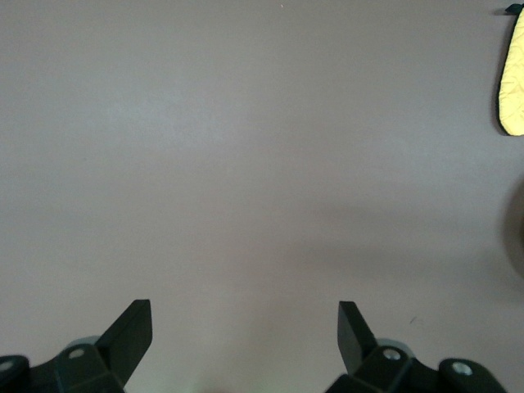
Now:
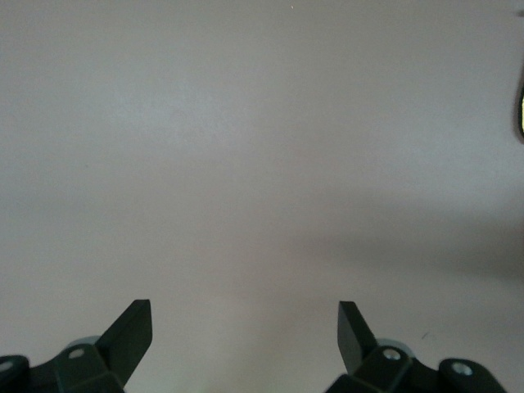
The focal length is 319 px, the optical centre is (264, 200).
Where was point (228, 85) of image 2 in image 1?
[222, 80]
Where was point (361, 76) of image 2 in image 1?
[348, 71]
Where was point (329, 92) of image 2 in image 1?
[318, 86]
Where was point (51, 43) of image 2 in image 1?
[50, 41]
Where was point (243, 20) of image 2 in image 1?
[235, 18]
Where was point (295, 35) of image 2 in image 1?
[285, 32]
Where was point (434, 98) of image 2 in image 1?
[417, 92]
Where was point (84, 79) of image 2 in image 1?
[83, 75]
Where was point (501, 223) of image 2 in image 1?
[483, 210]
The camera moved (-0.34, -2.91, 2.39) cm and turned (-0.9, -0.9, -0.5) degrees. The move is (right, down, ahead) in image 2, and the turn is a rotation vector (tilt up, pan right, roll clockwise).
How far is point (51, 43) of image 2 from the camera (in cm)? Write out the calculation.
Same point in image 1: (50, 41)
Lens distortion: small
Without the rotation = (50, 41) rotated by (0.9, 0.9, 0.5) degrees = (57, 35)
Parallax in y = 35 - 43 = -8 px, too small to triangulate
Depth ≈ 58.7 cm
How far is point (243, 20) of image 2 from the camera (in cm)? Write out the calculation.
Same point in image 1: (235, 18)
Lens distortion: small
Without the rotation = (235, 18) rotated by (0.9, 0.9, 0.5) degrees = (241, 11)
Parallax in y = 11 - 20 = -9 px, too small to triangulate
Depth ≈ 56.8 cm
